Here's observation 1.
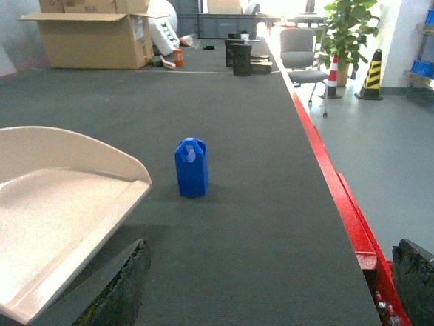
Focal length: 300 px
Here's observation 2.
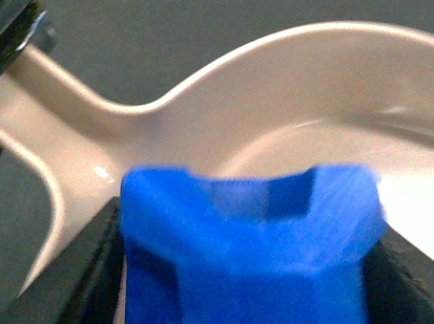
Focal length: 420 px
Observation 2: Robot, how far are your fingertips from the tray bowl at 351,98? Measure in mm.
~91 mm
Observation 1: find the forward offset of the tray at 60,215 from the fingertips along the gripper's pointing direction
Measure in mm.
~203 mm
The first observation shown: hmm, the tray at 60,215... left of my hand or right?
left
